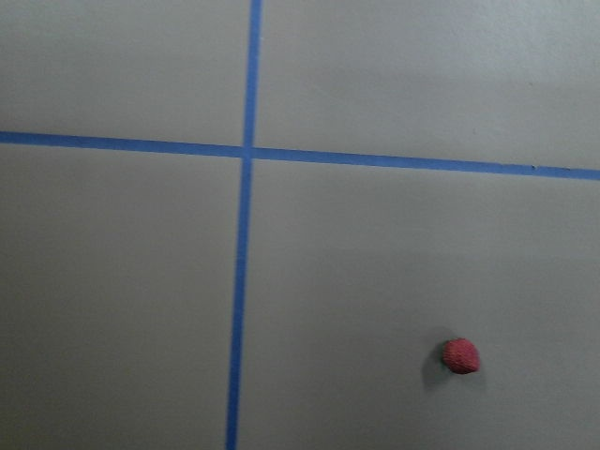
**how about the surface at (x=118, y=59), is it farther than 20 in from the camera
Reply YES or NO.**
NO

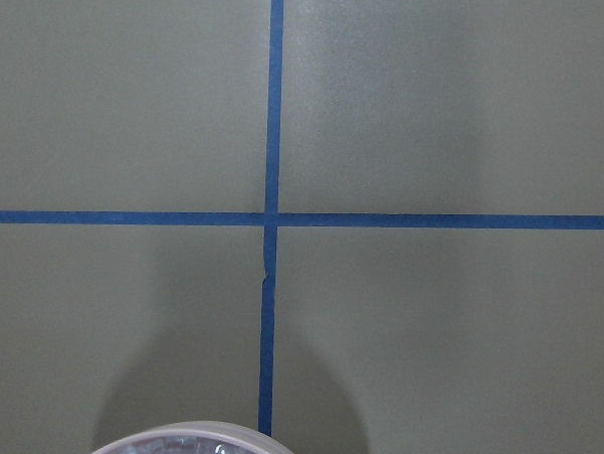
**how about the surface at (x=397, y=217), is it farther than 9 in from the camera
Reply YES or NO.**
YES

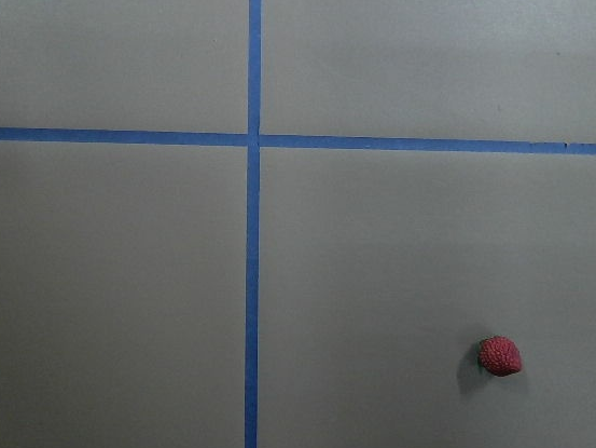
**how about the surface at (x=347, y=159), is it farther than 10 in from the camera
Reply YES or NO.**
YES

